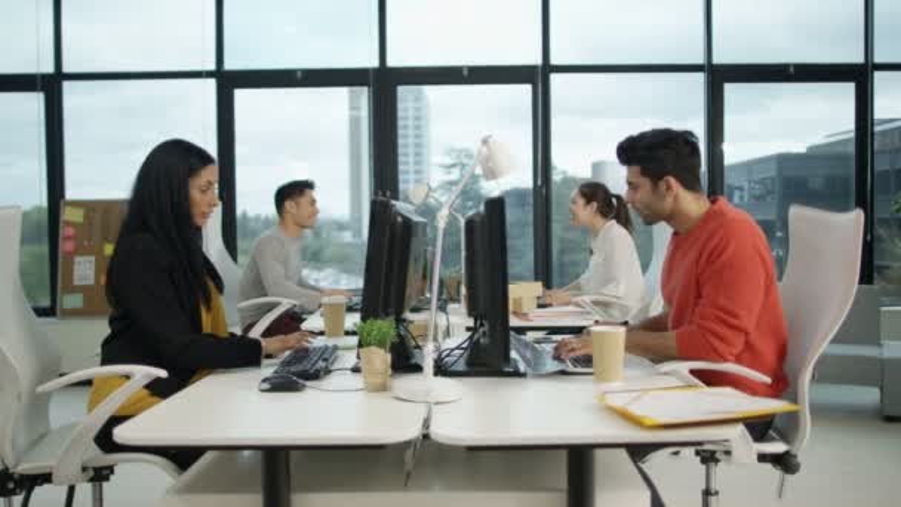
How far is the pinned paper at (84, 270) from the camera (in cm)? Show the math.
Opposite edges: (84, 255), (84, 285)
Physical size ≈ 20.1 cm
Size in the image = 285 - 255 = 30 px
Focal length ≈ 790 px
Distance from the camera = focal length · physical size / size in the image = 790 · 20.1 / 30 = 529.3 cm
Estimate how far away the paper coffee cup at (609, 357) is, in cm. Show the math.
Opposite edges: (607, 324), (607, 382)
Physical size ≈ 13.7 cm
Size in the image = 382 - 324 = 58 px
Distance from the camera = focal length · physical size / size in the image = 790 · 13.7 / 58 = 186.6 cm
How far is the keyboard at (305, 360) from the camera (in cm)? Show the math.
Opposite edges: (277, 365), (335, 360)
Physical size ≈ 15.5 cm
Size in the image = √((335 - 277)² + (365 - 360)²) = 58 px
Distance from the camera = focal length · physical size / size in the image = 790 · 15.5 / 58 = 211.1 cm
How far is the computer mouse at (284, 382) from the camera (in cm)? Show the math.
Opposite edges: (258, 385), (305, 384)
Physical size ≈ 10.7 cm
Size in the image = √((305 - 258)² + (385 - 384)²) = 47 px
Distance from the camera = focal length · physical size / size in the image = 790 · 10.7 / 47 = 179.9 cm
